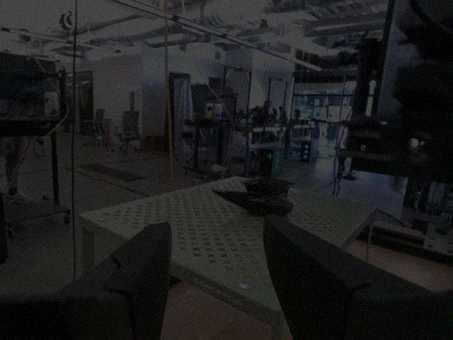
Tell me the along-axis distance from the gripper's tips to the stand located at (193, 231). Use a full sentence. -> The approach depth from the fingertips to the stand located at (193, 231) is about 15.9 cm.
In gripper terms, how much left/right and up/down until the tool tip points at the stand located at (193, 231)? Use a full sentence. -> You point straight at the stand located at (193, 231) after moving 0.4 cm left and 9.7 cm down.
